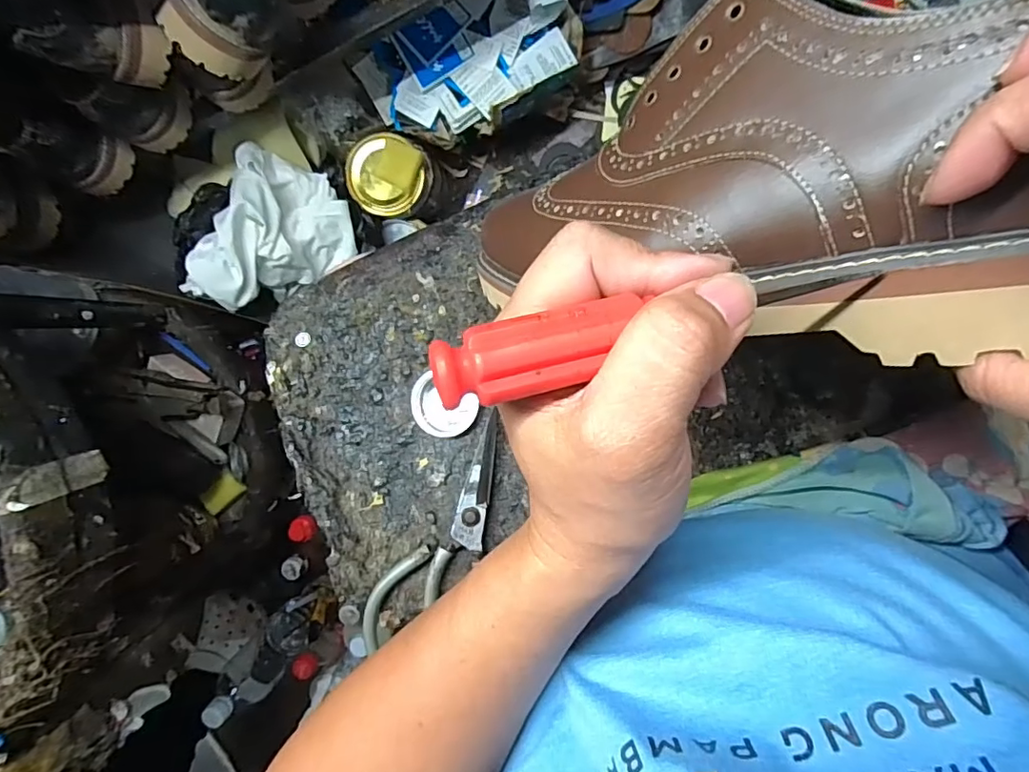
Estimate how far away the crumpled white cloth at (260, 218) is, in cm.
68.0
